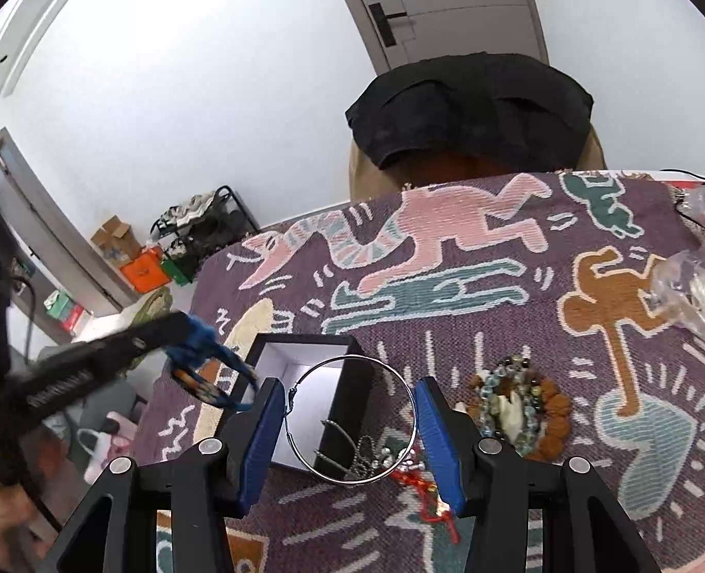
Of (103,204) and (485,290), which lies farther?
(103,204)

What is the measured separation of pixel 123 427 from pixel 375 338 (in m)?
1.458

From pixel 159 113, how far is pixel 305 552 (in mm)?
2041

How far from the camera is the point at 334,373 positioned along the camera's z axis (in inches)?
11.89

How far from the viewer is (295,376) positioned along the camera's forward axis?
316 millimetres

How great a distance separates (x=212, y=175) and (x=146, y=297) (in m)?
1.300

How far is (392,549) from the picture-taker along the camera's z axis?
173 millimetres

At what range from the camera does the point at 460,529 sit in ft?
0.551

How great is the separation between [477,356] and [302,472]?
17.6 centimetres

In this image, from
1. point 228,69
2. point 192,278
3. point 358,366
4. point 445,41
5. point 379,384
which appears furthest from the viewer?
point 192,278

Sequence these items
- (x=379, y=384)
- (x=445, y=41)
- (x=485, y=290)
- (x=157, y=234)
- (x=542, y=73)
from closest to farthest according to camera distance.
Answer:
(x=379, y=384) → (x=485, y=290) → (x=542, y=73) → (x=445, y=41) → (x=157, y=234)

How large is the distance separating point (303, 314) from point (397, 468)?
216mm

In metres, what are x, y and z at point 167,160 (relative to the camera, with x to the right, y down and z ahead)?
(-1.148, -0.808, 1.635)

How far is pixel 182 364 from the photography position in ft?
0.591

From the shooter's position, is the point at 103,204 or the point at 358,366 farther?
the point at 103,204

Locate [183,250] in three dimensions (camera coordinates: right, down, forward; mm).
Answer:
(-1124, -251, 1894)

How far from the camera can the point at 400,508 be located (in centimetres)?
19.5

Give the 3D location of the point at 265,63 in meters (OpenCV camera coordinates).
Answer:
(-0.421, -1.118, 1.249)

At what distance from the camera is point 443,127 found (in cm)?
50.4

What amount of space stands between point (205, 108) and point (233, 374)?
1661 mm

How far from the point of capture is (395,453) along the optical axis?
0.755ft

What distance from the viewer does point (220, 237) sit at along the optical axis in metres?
1.811

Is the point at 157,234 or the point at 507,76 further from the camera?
the point at 157,234
